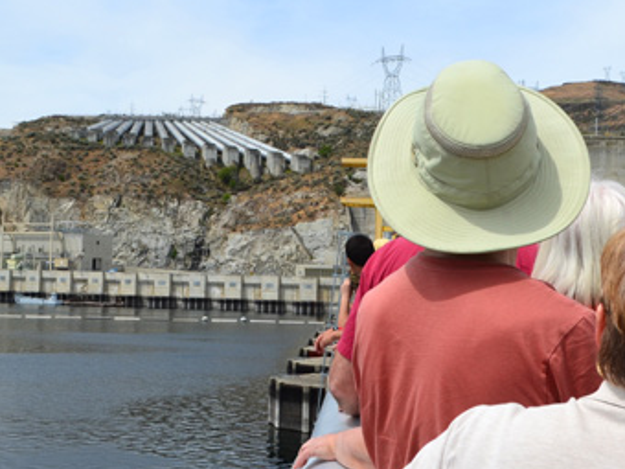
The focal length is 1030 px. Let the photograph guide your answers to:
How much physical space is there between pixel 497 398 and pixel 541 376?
13 cm

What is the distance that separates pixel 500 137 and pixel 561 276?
74 centimetres

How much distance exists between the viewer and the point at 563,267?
3.36 m

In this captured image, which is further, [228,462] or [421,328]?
[228,462]

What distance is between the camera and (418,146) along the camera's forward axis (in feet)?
9.81

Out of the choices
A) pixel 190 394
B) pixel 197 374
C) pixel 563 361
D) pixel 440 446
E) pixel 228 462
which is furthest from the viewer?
pixel 197 374

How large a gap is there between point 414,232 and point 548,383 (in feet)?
1.84

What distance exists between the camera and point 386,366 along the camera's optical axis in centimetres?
298

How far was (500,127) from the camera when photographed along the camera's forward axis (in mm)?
2821

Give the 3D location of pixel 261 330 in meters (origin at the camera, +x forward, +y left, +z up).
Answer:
(75.82, 3.66, -7.00)

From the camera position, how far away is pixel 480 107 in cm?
285

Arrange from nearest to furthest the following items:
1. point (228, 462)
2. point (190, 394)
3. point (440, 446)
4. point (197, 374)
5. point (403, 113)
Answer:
point (440, 446) → point (403, 113) → point (228, 462) → point (190, 394) → point (197, 374)

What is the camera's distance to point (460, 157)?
9.37 feet

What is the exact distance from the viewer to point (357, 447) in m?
3.49

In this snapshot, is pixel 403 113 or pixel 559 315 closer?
pixel 559 315

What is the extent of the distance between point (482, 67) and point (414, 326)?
761 millimetres

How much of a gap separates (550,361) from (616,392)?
82 centimetres

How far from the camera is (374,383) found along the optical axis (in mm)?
3041

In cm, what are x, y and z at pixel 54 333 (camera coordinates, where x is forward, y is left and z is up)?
(6142, 1503, -582)

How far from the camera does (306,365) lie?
81.4ft

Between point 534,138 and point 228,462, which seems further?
point 228,462

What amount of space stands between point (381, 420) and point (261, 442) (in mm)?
18476

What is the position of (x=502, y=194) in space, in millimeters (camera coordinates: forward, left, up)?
(2948, -548, 117)
